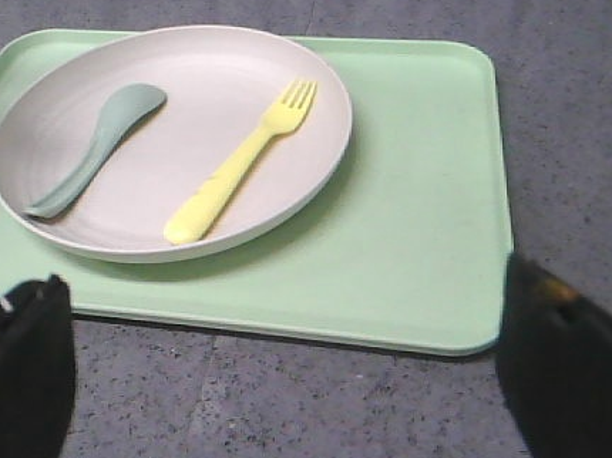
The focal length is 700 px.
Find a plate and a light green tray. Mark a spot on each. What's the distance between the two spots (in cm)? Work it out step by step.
Plate: at (219, 74), depth ≈ 51.4 cm
Light green tray: at (390, 262), depth ≈ 37.4 cm
Difference across the image ≈ 15.0 cm
Depth difference = 51.4 - 37.4 = 14.0 cm
Straight-line distance = √(difference across the image² + depth difference²) = √(15.0² + 14.0²) = 20.5 cm
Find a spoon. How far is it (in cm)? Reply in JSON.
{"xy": [134, 100], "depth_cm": 48.2}
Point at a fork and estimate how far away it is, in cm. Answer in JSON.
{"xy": [286, 114], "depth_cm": 47.1}
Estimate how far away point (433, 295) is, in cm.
35.5
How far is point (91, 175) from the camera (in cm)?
44.4
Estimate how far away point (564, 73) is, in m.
0.500
